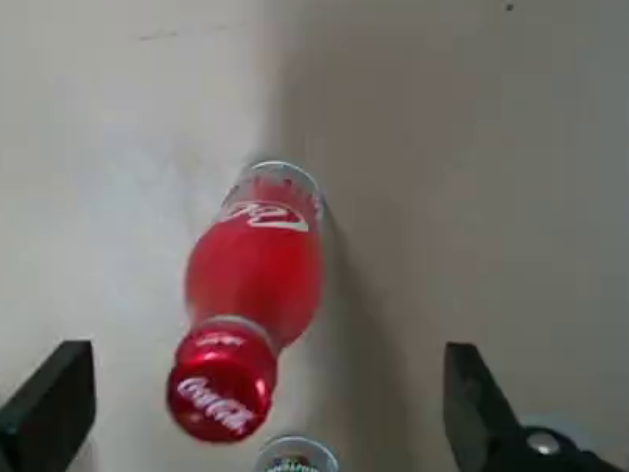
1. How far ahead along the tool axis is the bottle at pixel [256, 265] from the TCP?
Roughly 2.0 inches
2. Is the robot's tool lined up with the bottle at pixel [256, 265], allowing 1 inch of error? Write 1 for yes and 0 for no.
1
